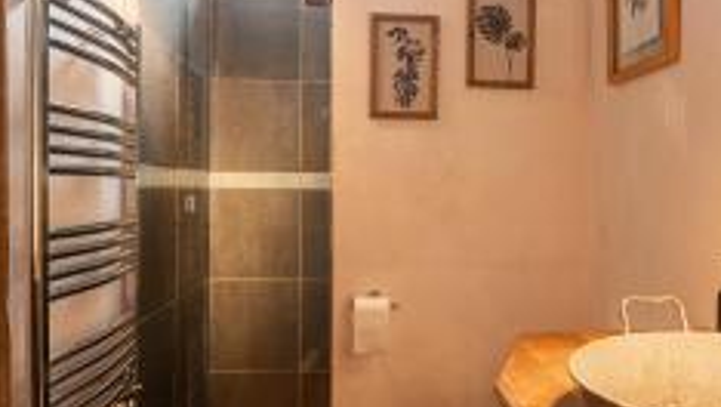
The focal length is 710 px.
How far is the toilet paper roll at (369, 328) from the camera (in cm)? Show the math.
Edge pixels: (369, 293), (369, 353)
Real span ≈ 18.0 cm
Apparent span = 353 − 293 = 60 px
Depth = focal length × real span ÷ apparent span = 710 × 18.0 ÷ 60 = 213.0 cm
